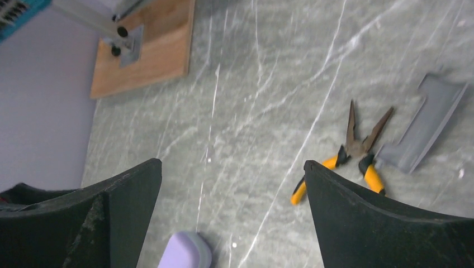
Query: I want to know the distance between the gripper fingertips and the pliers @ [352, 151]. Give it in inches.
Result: about 7.3 inches
